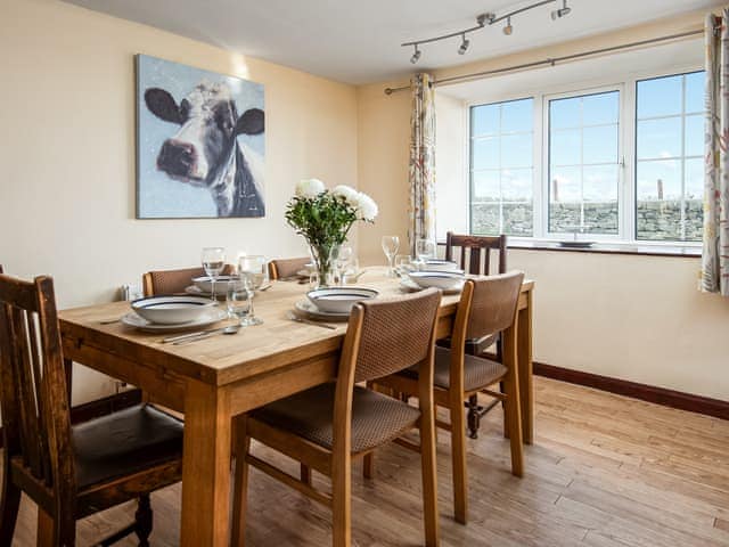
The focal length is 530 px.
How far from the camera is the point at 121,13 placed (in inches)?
114

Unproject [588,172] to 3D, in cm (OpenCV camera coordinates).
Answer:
(161, -73, 384)

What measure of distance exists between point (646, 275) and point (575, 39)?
153cm

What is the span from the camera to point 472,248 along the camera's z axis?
10.3 ft

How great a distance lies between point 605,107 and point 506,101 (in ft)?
2.53

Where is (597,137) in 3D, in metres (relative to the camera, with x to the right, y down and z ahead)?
(1.65, -0.97, 3.78)

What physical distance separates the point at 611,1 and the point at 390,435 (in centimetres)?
253

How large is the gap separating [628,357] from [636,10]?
200cm

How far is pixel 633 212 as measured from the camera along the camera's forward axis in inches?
144

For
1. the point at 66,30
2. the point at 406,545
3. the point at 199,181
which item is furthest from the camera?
the point at 199,181

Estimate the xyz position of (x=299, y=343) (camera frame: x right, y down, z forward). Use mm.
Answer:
(-173, 185, 1410)

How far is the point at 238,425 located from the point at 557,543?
3.80ft

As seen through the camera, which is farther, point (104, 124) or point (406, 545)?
point (104, 124)

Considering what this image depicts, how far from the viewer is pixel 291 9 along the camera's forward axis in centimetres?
288

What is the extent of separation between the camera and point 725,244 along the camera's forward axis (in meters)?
2.76

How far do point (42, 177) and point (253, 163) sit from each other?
1348 millimetres

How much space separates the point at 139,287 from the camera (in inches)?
122

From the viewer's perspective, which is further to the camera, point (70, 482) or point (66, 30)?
point (66, 30)

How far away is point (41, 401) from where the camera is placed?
4.12ft

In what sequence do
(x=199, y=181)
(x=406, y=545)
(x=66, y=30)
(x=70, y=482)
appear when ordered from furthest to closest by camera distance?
(x=199, y=181)
(x=66, y=30)
(x=406, y=545)
(x=70, y=482)

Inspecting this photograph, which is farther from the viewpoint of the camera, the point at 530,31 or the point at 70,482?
the point at 530,31

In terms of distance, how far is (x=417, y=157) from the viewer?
4.02 metres

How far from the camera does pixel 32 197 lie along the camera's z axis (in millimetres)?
2668
